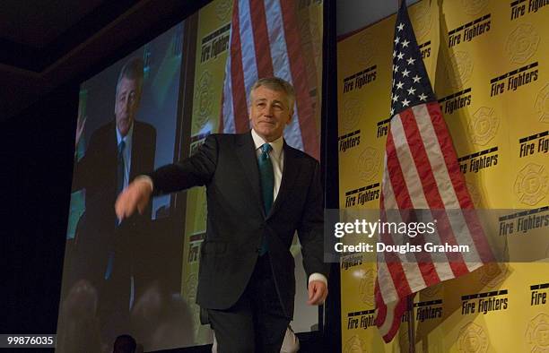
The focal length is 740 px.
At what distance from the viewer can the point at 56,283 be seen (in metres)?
7.22

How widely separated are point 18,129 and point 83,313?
10.4ft

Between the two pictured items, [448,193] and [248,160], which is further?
[448,193]

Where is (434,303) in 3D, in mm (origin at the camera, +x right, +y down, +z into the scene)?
(757, 600, 3484)

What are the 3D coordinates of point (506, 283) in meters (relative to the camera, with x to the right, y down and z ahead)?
(1.00, 0.46, 3.19)

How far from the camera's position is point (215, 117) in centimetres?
470

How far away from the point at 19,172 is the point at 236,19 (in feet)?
12.9

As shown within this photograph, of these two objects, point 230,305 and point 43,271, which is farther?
point 43,271

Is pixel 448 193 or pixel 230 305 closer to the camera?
pixel 230 305

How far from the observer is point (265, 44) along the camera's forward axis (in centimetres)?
441

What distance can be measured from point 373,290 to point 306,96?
3.60 ft

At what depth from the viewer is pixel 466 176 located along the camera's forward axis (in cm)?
347

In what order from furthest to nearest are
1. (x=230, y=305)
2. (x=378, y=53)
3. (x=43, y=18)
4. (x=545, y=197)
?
1. (x=43, y=18)
2. (x=378, y=53)
3. (x=545, y=197)
4. (x=230, y=305)

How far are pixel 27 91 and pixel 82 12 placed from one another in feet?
5.12

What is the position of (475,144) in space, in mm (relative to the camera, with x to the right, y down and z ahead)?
(943, -149, 3451)

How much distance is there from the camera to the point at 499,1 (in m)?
3.48

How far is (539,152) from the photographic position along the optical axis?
3.17 m

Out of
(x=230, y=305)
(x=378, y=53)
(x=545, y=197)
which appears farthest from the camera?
(x=378, y=53)

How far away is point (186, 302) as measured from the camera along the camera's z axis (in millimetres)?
4559

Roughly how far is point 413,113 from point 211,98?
175cm

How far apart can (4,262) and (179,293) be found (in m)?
3.59

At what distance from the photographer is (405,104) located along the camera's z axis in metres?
3.47

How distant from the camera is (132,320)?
5059mm
